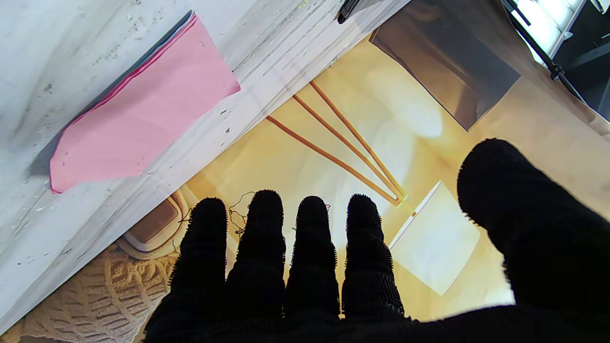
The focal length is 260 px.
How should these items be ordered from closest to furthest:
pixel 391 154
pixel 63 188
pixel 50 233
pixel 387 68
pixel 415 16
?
pixel 63 188
pixel 50 233
pixel 391 154
pixel 387 68
pixel 415 16

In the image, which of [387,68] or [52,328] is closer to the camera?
[52,328]

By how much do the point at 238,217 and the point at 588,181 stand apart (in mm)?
1042

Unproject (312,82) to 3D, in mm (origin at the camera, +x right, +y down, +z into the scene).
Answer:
(24, -224, 656)

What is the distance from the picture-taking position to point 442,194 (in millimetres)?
636

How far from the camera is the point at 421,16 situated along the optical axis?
805 millimetres

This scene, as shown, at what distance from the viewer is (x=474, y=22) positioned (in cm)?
85.4

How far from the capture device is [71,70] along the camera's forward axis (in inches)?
5.42

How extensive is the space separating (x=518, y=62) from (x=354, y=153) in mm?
714

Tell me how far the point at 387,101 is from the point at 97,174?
632 millimetres

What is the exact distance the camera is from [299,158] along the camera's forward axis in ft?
1.923

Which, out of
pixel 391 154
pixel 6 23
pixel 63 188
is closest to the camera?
pixel 6 23

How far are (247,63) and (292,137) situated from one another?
310mm

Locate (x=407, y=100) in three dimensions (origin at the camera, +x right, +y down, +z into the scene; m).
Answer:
(0.280, -0.190, 0.698)

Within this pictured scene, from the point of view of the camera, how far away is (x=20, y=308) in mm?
378

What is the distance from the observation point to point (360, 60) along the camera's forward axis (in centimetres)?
70.6

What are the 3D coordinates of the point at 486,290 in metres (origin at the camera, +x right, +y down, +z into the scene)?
(0.421, 0.275, 0.594)

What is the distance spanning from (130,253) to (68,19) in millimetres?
468

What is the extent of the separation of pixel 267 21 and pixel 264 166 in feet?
1.132

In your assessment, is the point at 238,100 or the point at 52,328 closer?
the point at 238,100

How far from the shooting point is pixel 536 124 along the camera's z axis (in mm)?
794

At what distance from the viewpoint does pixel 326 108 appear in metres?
0.640

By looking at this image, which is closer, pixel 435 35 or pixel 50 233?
pixel 50 233
